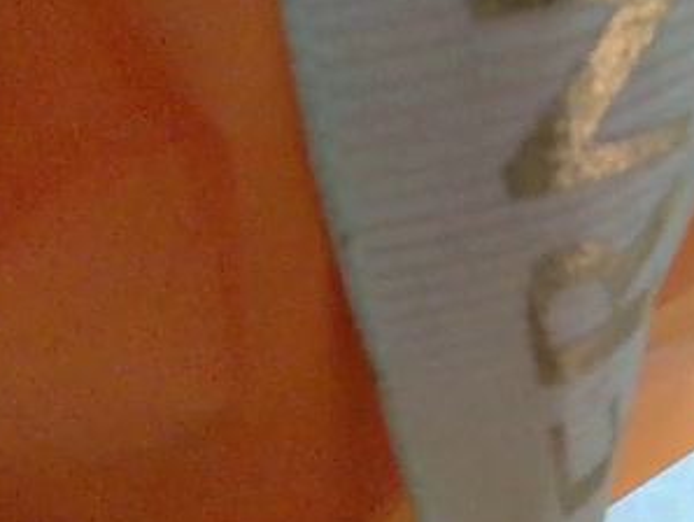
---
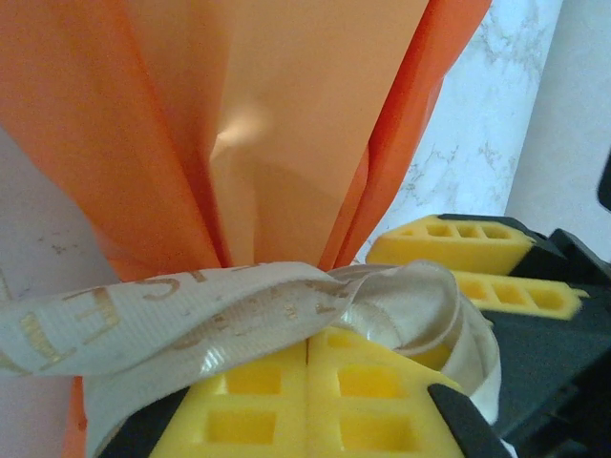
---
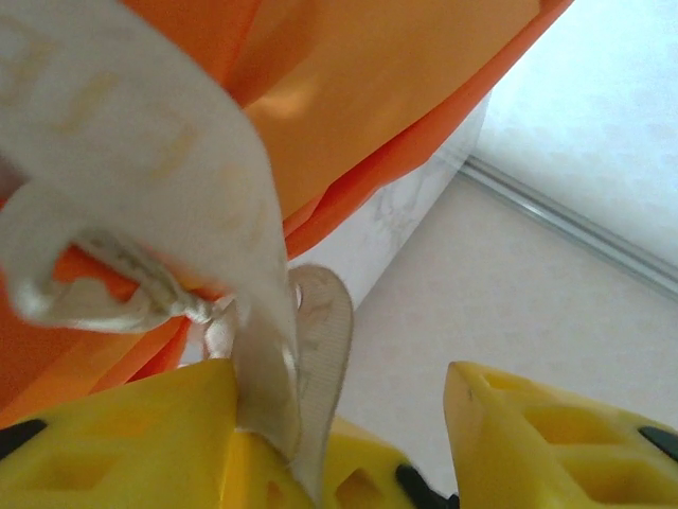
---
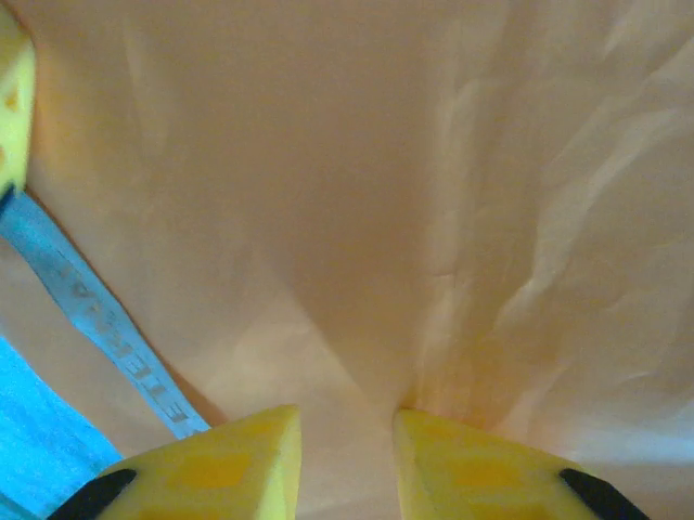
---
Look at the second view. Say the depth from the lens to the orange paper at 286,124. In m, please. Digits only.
0.088
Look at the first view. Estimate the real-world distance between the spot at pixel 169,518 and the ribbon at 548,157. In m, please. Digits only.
0.035
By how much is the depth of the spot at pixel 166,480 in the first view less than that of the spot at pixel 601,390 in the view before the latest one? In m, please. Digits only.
0.562
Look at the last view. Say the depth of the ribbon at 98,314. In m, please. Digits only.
0.126
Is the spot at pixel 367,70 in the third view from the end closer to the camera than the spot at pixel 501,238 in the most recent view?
nope
